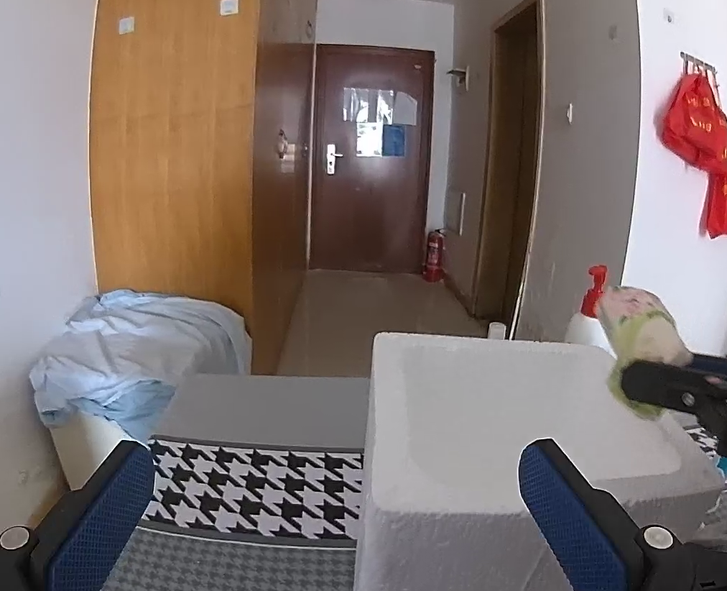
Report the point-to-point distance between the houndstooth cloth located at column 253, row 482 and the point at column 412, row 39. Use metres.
Around 3.954 m

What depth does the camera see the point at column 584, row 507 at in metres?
Around 0.077 m

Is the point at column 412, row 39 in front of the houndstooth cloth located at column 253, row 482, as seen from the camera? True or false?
False

